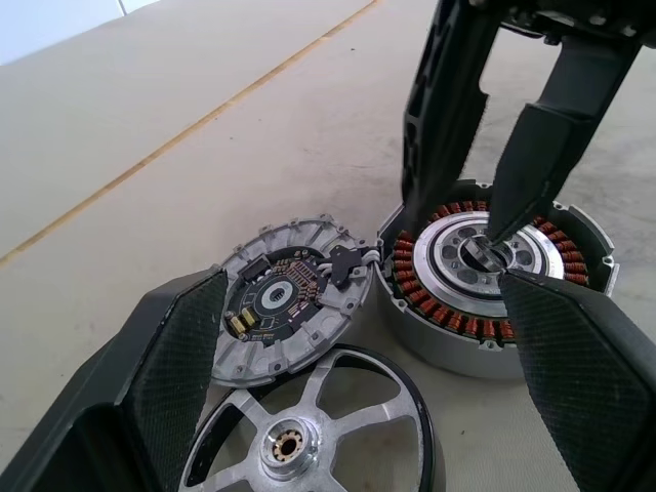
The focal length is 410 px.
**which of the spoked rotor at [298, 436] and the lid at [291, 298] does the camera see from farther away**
lid

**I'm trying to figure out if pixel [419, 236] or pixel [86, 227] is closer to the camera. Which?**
pixel [419, 236]

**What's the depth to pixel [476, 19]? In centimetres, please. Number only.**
11.4

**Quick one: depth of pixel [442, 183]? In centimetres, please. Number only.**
14.1

